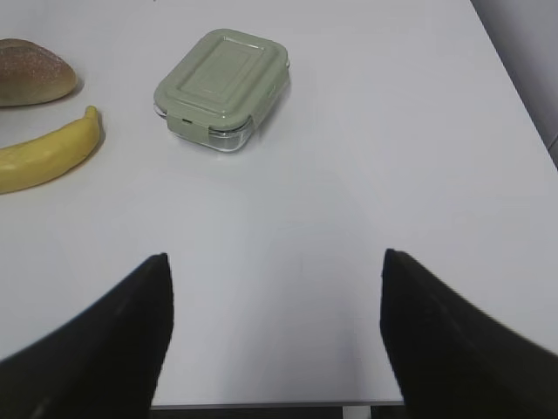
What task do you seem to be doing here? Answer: Possibly picking up items from a table
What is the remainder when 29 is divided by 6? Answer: 5
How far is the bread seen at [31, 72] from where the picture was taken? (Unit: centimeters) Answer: 44.6 cm.
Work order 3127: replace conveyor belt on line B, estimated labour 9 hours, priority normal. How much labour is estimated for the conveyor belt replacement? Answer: 9 hours
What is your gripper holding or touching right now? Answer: My gripper isn't holding or touching anything.
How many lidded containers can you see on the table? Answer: One
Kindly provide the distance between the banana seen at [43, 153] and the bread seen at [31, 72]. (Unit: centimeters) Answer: 10.7 cm.
